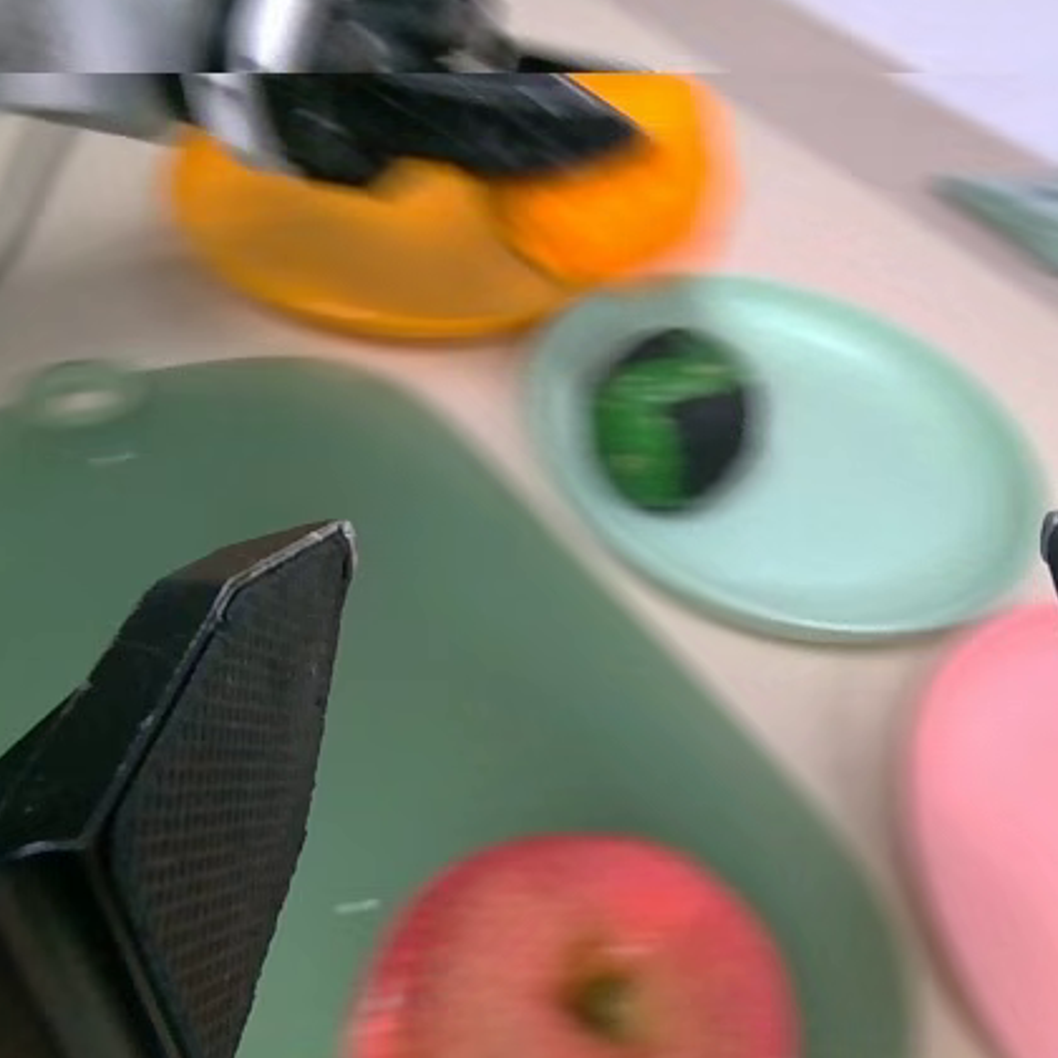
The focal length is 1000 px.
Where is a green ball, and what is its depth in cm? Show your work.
Location: (673, 404)
Endpoints: (673, 331), (673, 510)
Size in pixels = 510 - 331 = 179 px
True size ~ 6.0 cm
Distance = focal length * true size / size in pixels = 1000 * 6.0 / 179 = 33.5 cm
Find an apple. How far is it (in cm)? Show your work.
Location: (568, 966)
Endpoints: (371, 969), (784, 969)
Size in pixels = 784 - 371 = 413 px
True size ~ 7.4 cm
Distance = focal length * true size / size in pixels = 1000 * 7.4 / 413 = 17.9 cm
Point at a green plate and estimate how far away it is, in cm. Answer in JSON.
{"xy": [880, 512], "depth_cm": 36.5}
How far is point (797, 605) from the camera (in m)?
0.320
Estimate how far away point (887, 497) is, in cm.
37.2
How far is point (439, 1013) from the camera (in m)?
0.161
